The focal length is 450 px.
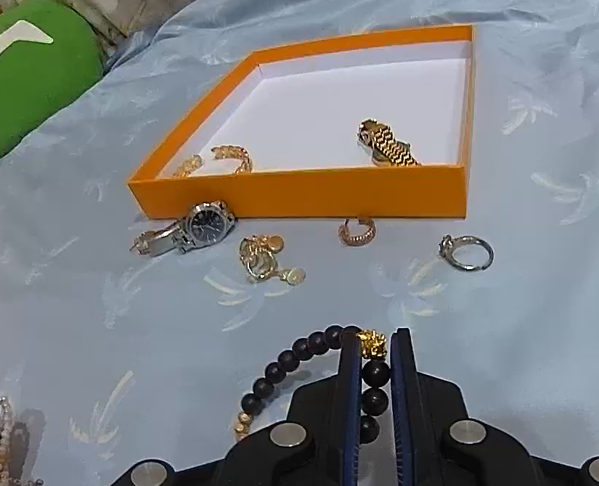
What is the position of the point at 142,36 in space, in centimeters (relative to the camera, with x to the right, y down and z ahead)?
(-27.2, -33.5, 66.0)

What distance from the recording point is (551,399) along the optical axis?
0.429 ft

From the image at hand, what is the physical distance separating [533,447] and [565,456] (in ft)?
0.04

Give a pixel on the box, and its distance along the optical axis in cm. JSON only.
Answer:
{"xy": [300, 191], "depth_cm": 23.3}

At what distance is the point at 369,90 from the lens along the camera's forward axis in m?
0.34

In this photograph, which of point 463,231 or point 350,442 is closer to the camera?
point 350,442

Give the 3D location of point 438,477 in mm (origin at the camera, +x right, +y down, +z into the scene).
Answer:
(23, 42, 69)

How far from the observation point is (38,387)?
21.0 cm

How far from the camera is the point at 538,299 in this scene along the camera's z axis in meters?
0.16

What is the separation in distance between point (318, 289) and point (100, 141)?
14.05 inches

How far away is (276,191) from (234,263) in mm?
44

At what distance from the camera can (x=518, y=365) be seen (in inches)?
5.71

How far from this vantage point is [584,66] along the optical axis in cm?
27.2

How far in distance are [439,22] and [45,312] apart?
0.43 m

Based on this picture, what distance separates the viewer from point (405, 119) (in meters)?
0.29

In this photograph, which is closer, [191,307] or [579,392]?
[579,392]

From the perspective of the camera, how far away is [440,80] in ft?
1.06

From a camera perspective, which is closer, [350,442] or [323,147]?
[350,442]
